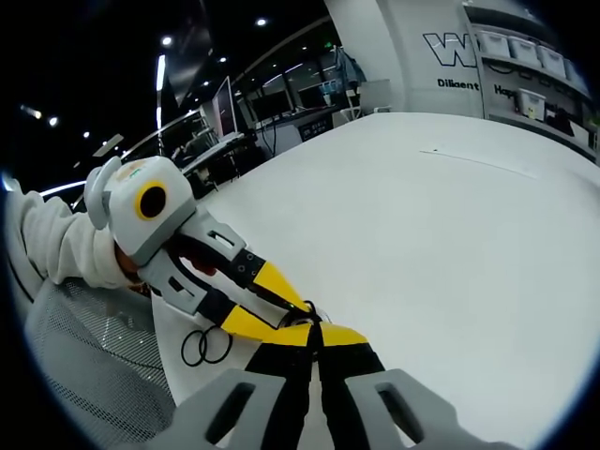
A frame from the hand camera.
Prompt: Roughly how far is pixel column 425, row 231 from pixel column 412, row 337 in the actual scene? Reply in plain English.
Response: Roughly 12.0 cm in a straight line.

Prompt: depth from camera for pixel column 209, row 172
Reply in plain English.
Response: I'd estimate 331.3 cm.

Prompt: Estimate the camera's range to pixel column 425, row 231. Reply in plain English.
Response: The camera is 19.2 cm from pixel column 425, row 231.

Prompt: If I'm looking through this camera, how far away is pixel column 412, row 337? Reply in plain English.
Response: Close to 11.7 cm.

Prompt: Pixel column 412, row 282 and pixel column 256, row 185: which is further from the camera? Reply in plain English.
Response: Pixel column 256, row 185.

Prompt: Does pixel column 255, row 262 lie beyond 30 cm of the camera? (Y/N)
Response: N

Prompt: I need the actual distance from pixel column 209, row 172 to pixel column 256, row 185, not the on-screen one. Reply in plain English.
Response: I'd say 347.1 cm.

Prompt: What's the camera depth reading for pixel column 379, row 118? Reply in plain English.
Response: That's 76.0 cm.

